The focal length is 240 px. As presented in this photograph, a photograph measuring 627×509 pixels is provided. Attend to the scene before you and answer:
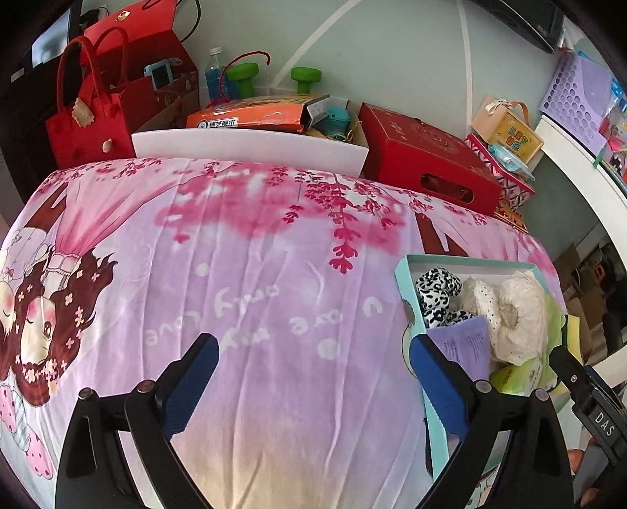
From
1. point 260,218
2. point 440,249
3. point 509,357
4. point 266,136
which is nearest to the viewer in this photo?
point 509,357

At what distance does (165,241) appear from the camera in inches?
8.52

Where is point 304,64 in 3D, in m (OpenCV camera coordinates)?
(-0.019, -0.508, 0.434)

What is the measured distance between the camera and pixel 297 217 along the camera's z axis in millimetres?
269

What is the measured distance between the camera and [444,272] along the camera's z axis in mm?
201

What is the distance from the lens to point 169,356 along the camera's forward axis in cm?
15.8

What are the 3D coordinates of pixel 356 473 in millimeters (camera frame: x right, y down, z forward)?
(34, 156, 133)

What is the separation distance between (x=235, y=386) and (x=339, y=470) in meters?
0.104

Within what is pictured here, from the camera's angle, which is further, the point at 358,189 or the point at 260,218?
the point at 358,189

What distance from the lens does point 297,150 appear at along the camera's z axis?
33.3cm

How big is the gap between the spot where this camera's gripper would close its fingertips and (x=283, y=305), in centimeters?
8.0

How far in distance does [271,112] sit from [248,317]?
30.7 cm

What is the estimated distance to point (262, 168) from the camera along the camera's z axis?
1.039 feet

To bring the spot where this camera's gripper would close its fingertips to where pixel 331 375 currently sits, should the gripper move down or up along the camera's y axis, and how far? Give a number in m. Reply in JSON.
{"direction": "down", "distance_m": 0.049}

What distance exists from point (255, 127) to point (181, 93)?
11.84 inches

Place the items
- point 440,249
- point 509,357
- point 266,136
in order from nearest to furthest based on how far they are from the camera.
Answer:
point 509,357 → point 440,249 → point 266,136

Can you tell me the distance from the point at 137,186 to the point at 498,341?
1.518 feet

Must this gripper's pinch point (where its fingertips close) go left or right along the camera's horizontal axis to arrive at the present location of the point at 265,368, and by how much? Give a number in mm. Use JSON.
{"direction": "left", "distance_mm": 36}

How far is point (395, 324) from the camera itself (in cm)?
21.7

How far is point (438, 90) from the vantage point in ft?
1.486

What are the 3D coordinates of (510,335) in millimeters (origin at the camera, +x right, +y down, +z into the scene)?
(189, 63, 165)

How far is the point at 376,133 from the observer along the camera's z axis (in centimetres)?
41.6

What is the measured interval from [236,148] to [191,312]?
0.862 feet

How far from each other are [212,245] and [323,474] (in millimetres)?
227

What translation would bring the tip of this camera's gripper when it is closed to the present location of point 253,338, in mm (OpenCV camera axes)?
(-47, 21, 54)

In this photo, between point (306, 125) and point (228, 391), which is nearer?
point (228, 391)

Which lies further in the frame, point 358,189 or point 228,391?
point 358,189
